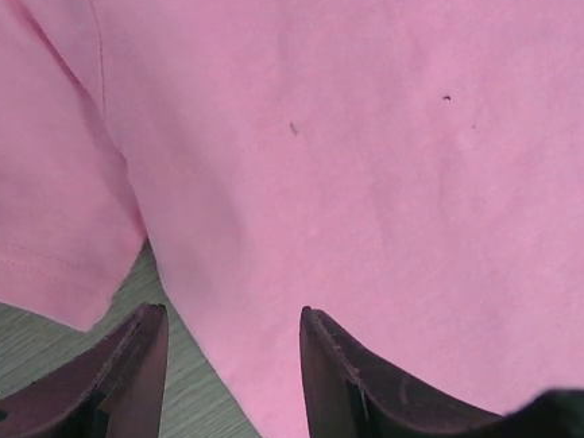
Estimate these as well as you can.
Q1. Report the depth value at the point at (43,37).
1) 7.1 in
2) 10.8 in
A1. 1

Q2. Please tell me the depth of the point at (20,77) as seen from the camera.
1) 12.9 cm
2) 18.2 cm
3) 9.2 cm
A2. 2

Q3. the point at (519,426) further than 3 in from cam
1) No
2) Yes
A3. 1

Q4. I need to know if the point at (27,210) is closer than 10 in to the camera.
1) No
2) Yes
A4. 2

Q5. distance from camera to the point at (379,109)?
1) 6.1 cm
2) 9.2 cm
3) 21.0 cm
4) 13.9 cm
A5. 3

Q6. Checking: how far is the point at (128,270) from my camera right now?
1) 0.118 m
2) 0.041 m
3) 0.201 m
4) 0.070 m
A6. 3

